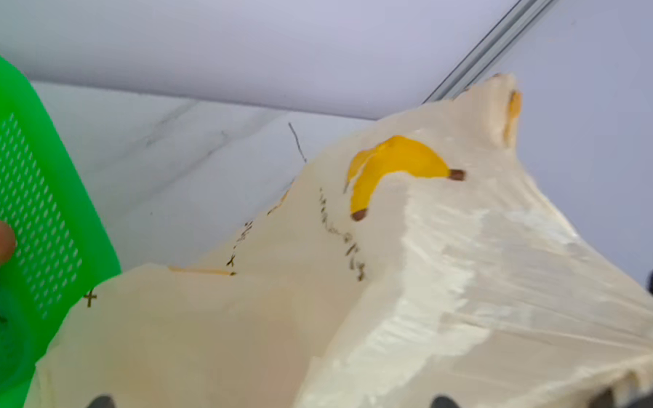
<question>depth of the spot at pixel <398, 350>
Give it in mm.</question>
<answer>152mm</answer>
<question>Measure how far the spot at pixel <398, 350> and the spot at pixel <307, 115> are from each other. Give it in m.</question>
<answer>0.60m</answer>
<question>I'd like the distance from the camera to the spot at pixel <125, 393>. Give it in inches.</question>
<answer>8in</answer>
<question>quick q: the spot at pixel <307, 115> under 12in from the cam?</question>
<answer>no</answer>
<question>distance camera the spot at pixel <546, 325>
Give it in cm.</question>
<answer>16cm</answer>
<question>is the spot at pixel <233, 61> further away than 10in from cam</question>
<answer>yes</answer>
